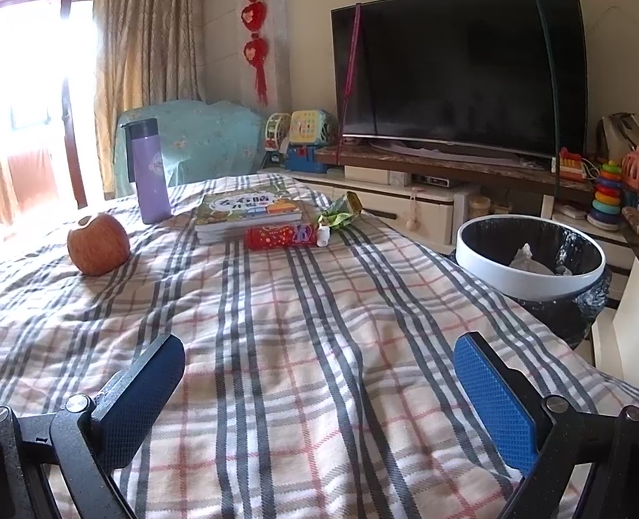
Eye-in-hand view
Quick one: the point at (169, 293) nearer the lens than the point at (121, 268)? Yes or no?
yes
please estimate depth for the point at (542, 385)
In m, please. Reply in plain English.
Its depth is about 0.186 m.
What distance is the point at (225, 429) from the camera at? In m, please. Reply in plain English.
It's roughly 0.180 m from the lens.
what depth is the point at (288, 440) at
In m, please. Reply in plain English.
Looks like 0.174 m.
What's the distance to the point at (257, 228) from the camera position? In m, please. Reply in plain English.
About 0.425 m from the camera.
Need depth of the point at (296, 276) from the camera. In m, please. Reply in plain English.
Depth: 0.354 m.
